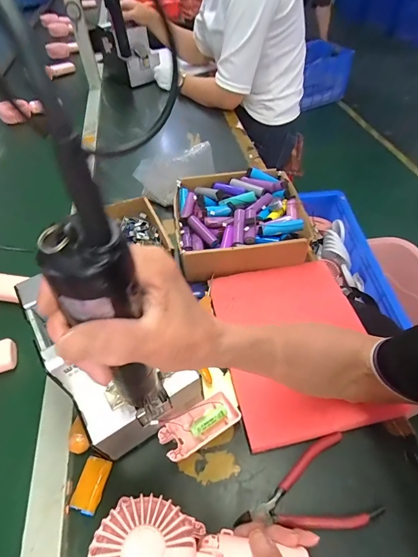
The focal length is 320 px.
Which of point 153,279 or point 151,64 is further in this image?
point 151,64

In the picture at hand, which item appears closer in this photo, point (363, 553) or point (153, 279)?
point (153, 279)

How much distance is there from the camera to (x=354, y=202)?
166.0 centimetres

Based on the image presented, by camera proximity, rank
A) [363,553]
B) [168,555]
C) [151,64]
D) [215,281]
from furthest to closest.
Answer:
1. [151,64]
2. [215,281]
3. [363,553]
4. [168,555]

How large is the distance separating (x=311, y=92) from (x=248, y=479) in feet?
7.23

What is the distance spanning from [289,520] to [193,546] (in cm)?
11.5

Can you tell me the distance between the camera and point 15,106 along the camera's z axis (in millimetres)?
932

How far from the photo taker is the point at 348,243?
0.84m

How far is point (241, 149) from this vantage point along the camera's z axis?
799 mm

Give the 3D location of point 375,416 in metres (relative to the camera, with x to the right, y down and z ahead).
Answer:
(0.196, 0.163, 0.366)

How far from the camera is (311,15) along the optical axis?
2.10 meters

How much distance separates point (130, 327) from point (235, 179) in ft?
1.65

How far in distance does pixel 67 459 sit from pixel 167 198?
47.1 cm

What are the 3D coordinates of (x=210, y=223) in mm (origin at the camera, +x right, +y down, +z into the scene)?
(3, -94, 554)

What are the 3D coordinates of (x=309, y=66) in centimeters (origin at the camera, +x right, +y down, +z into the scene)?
(57.6, -120.9, 188.2)

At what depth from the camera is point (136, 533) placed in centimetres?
25.2

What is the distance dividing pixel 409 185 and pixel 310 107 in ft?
2.96

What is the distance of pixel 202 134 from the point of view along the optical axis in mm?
828

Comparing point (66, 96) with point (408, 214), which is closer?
point (66, 96)

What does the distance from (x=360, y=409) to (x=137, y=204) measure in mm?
480

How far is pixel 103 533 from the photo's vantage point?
251 millimetres

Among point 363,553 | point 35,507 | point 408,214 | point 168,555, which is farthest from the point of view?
point 408,214

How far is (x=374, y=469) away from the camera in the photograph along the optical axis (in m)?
0.34
